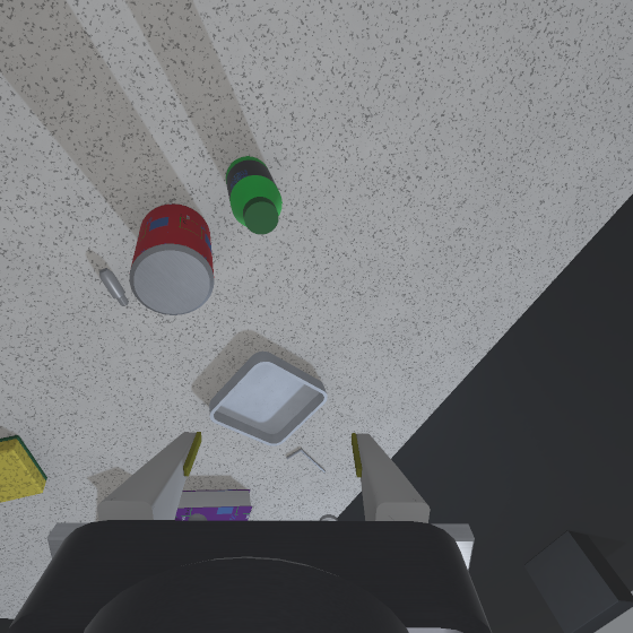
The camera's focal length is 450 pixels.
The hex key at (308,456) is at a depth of 75.1 centimeters.
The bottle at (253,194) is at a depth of 39.6 centimeters.
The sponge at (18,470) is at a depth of 59.8 centimeters.
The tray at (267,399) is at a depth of 66.1 centimeters.
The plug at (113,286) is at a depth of 49.9 centimeters.
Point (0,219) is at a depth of 44.9 centimeters.
